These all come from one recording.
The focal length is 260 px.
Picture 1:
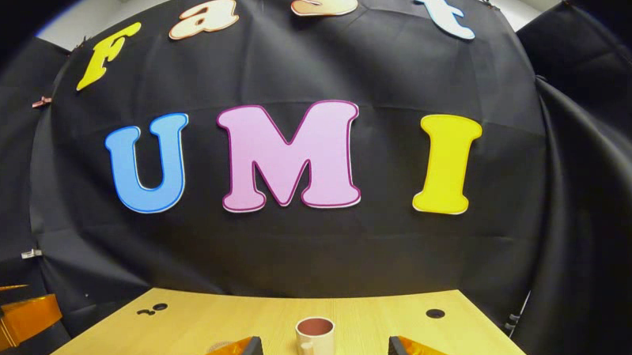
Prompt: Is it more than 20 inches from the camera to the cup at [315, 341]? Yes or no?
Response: No

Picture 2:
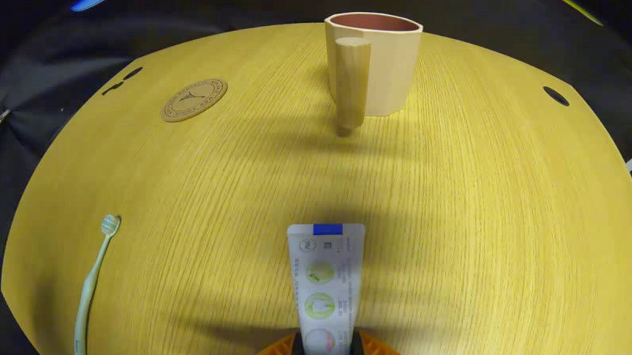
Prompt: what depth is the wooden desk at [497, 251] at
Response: 5.6 inches, roughly.

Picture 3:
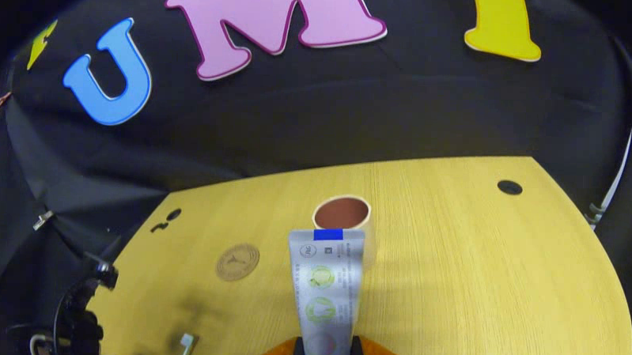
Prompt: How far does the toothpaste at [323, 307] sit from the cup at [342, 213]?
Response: About 10.7 inches, straight-line.

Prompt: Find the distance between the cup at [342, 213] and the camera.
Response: Somewhere near 14.7 inches.

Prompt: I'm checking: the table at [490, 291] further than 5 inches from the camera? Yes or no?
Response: Yes

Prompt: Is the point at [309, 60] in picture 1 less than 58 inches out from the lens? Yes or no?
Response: Yes

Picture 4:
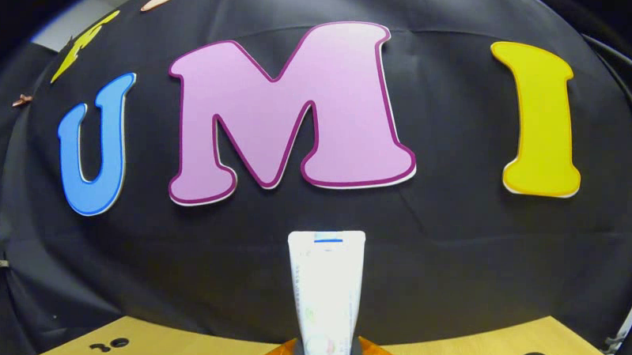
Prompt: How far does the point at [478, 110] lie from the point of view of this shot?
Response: 12.4 inches, roughly.

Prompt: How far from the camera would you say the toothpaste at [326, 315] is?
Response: 4.2 inches or so.

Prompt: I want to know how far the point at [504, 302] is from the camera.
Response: Somewhere near 12.4 inches.

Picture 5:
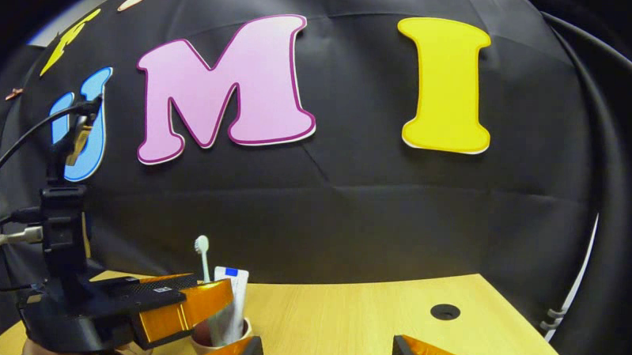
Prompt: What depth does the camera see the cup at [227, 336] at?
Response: Around 9.1 inches.

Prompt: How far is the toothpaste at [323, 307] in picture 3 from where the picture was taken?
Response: 4.1 inches from the camera.

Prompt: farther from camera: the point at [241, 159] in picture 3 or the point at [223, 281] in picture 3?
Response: The point at [241, 159] in picture 3 is the farther one.

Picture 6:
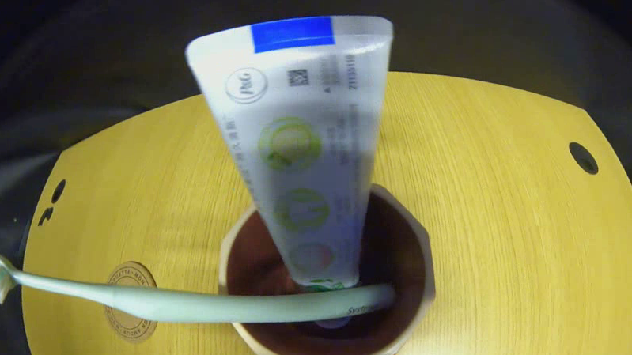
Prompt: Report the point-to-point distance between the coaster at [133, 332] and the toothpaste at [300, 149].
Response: Around 9.9 inches.

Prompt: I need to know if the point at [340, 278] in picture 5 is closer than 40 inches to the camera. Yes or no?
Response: Yes

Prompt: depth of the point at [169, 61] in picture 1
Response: Looks like 25.3 inches.

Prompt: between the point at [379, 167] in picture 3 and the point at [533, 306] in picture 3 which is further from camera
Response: I think the point at [379, 167] in picture 3.

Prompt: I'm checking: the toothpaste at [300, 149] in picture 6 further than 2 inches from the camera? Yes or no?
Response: Yes

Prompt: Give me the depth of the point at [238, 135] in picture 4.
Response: Close to 13.7 inches.

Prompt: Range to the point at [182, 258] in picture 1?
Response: 27.7 inches from the camera.

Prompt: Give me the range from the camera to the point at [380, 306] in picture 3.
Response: Somewhere near 11.1 inches.

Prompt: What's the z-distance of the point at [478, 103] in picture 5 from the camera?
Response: That's 15.3 inches.

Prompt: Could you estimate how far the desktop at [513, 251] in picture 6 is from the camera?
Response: It's 5.8 inches away.

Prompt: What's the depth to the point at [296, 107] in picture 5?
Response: Roughly 16.9 inches.

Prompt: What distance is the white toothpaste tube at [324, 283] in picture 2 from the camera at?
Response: Looks like 4.4 inches.

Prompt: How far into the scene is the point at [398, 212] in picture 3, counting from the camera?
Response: About 17.7 inches from the camera.

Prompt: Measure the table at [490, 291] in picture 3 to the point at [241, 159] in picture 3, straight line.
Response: Around 24.5 inches, point to point.

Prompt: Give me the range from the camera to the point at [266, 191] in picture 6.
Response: Somewhere near 2.9 inches.

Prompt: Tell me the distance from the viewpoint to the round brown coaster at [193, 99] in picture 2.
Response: It's 11.3 inches away.

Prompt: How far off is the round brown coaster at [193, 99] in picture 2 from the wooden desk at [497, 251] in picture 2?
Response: approx 14.4 inches

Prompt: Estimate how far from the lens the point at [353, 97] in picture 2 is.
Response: 6.9 inches from the camera.

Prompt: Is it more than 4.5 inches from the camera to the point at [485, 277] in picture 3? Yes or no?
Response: Yes

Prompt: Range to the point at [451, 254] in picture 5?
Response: Looks like 18.3 inches.

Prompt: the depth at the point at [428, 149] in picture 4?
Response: I'd say 12.9 inches.

